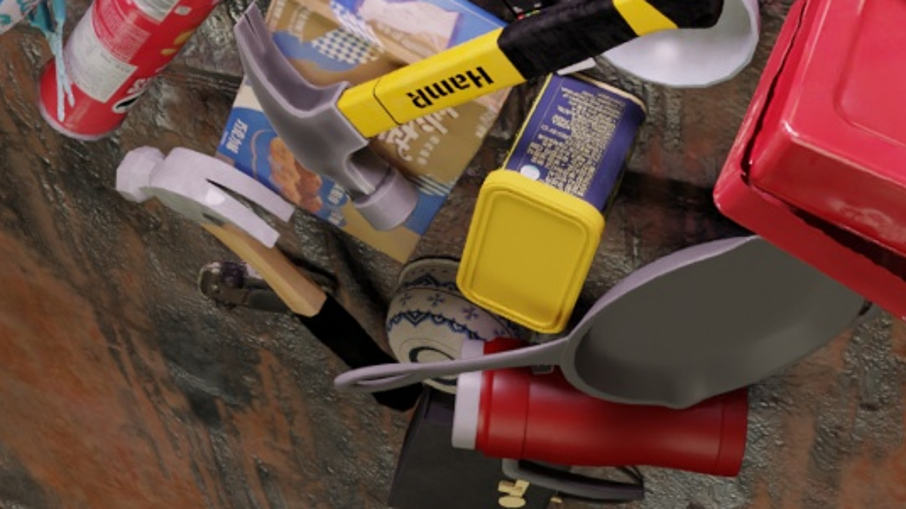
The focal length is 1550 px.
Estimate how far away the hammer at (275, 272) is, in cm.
117.7
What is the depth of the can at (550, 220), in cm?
97.2
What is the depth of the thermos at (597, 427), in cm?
110.1
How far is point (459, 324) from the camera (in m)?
1.15
